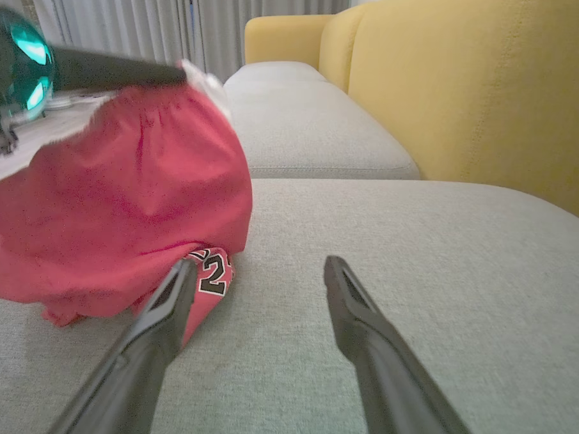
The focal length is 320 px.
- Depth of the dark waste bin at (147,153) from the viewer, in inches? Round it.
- no dark waste bin in view
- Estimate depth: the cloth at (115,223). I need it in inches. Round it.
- 7 in
